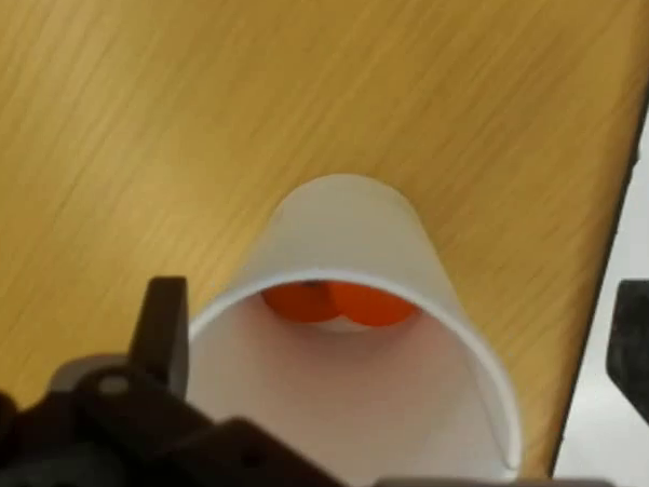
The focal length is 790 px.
<question>Kindly provide the distance between point (3, 25) and point (187, 206). Use centimetres.</question>
<answer>9.1cm</answer>
<question>What's the range from the camera to point (187, 206) (centimetres)?</question>
<answer>28.8cm</answer>
<question>Between point (498, 402) and point (3, 25), which is at greater depth?</question>
<answer>Point (3, 25)</answer>
<question>I want to know how far point (463, 137) is from the camera. Use centimetres.</question>
<answer>27.1cm</answer>
